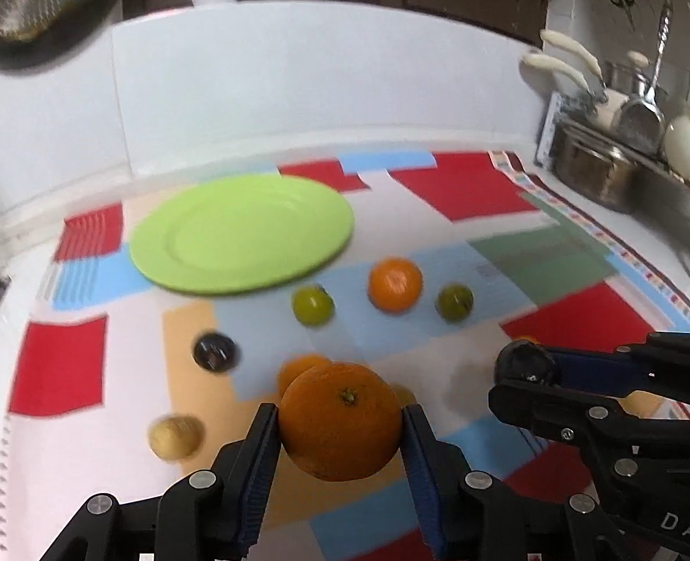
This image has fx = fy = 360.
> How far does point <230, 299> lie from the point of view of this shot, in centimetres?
Somewhere near 26.7 cm.
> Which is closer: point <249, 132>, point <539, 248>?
The nearer one is point <539, 248>.
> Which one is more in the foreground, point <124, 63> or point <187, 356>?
Point <187, 356> is closest.
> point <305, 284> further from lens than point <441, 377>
yes
